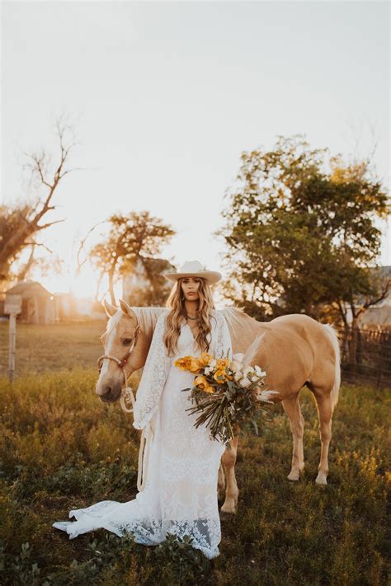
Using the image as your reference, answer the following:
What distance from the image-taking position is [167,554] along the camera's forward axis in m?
2.96

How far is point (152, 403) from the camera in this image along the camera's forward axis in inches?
125

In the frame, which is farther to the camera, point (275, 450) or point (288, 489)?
point (275, 450)

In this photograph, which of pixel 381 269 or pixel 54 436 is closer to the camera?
pixel 54 436

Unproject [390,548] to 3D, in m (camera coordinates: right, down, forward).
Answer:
(1.63, 2.13, 3.38)

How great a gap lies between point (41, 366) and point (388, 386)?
30.4 feet

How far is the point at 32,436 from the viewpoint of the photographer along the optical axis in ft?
16.0

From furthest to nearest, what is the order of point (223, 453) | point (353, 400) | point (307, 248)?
point (307, 248) > point (353, 400) > point (223, 453)

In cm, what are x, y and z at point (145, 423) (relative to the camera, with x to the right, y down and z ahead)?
(-39, 102, 318)

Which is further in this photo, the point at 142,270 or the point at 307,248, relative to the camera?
the point at 142,270

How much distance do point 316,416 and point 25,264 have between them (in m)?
26.2

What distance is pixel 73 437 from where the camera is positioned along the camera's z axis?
199 inches

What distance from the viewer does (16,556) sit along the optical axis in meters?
2.71

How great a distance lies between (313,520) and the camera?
142 inches

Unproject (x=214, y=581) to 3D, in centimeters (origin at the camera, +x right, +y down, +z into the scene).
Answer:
(13, 202, 284)

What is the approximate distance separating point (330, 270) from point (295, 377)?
7.44m

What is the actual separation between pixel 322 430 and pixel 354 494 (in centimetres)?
89

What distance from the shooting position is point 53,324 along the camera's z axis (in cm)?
3494

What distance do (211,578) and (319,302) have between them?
10.3m

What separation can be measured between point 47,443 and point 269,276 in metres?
8.40

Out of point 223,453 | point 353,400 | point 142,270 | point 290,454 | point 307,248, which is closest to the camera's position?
point 223,453

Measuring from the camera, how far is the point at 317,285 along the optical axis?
36.8 ft

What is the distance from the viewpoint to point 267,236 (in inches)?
453
